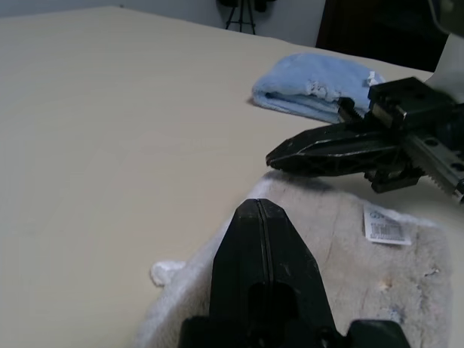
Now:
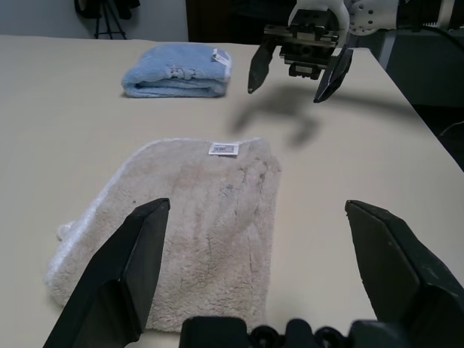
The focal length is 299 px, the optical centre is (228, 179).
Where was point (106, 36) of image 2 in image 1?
[236, 26]
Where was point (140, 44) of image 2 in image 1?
[275, 43]
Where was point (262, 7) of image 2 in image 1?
[417, 21]
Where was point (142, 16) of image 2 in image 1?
[275, 10]
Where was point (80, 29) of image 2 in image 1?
[214, 15]
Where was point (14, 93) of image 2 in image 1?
[147, 76]
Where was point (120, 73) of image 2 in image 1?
[250, 74]
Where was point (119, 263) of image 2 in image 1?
on the gripper
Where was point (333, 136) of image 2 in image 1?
out of view
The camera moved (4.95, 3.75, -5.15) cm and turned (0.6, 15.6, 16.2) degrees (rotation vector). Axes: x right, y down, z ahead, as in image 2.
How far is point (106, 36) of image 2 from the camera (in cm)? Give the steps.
Same point in image 1: (236, 26)
Lens distortion: small
Without the rotation = (236, 26) rotated by (-0.6, -15.6, -16.2) degrees = (109, 38)
Shift in x = 109 - 106 = 3 px, too small to triangulate
Estimated depth ≈ 232.4 cm
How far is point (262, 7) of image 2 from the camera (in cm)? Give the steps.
Same point in image 1: (417, 21)
Lens distortion: small
Without the rotation = (417, 21) rotated by (-0.6, -15.6, -16.2) degrees = (275, 10)
Shift in x = 275 - 262 = 13 px
Pixels from centre = 275 - 228 = 47 px
Depth = (focal length * move right - pixels from centre * move ahead) / shift = (299 * 4.95 - 47 * (-5.15)) / 13 = (1480.05 - (-242.05)) / 13 = 1722.1 / 13 = 132.5 cm
